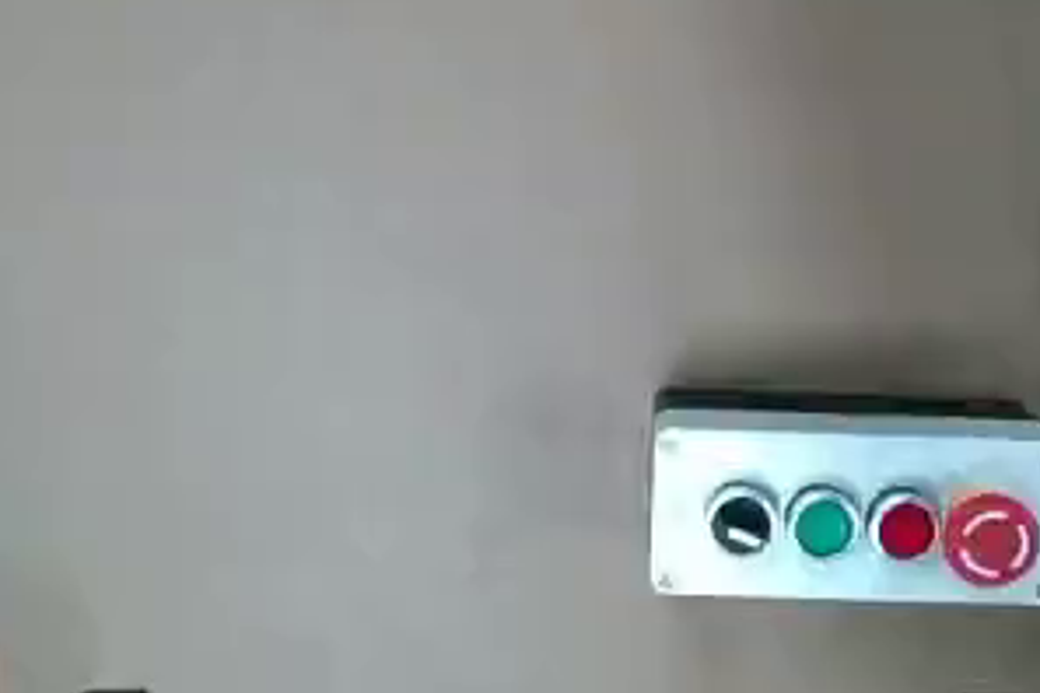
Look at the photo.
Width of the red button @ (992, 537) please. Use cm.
3.7 centimetres.
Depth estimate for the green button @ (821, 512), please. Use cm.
54.8 centimetres.
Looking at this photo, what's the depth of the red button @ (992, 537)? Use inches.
21.2 inches.
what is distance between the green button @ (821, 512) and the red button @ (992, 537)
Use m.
0.068 metres.
